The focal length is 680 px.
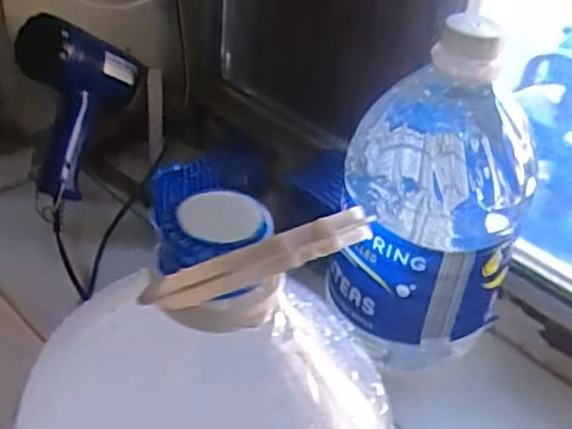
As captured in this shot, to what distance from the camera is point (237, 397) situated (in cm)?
24.2

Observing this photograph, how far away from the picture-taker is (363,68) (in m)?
1.134

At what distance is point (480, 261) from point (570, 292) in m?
0.152

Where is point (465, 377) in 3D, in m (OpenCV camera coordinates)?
(0.185, 0.168, 0.716)

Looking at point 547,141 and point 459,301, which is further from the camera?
point 547,141

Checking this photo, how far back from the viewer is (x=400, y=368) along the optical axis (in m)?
0.693

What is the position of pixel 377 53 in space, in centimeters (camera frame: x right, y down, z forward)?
(14.3, -25.2, 108.3)

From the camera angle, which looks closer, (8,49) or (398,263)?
(398,263)

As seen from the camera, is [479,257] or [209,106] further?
[209,106]

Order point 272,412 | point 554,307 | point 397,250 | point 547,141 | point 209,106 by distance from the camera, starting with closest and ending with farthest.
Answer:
point 272,412, point 397,250, point 554,307, point 209,106, point 547,141

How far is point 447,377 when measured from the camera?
2.327 ft

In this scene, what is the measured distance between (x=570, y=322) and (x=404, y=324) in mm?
190

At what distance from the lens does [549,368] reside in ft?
2.431

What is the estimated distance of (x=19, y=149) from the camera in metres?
0.804

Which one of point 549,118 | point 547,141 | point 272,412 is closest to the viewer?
point 272,412

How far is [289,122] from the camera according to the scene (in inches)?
33.45

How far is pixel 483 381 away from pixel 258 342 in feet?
1.753

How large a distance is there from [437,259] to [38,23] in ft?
1.474

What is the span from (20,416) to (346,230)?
0.543 feet

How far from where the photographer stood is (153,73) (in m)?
0.790

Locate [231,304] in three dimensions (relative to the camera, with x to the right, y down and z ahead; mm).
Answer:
(-19, 31, 236)

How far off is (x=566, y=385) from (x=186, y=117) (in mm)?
546

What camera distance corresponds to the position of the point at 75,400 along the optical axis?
0.869 feet
